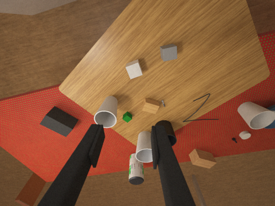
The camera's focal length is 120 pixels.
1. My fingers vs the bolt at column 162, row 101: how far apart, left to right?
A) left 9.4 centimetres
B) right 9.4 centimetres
B)
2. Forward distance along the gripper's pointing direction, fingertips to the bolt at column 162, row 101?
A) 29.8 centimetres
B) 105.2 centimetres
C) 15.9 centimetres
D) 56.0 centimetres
A)
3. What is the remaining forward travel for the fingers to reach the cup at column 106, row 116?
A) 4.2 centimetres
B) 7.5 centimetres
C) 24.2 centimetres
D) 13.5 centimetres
C)
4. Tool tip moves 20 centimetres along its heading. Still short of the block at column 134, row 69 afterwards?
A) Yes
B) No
A)
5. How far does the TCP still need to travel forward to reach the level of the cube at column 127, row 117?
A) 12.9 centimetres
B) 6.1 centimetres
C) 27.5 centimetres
C)
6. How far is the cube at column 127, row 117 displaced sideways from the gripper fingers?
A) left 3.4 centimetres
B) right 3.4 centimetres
A)
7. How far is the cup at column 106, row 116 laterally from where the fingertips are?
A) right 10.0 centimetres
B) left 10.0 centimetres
B)
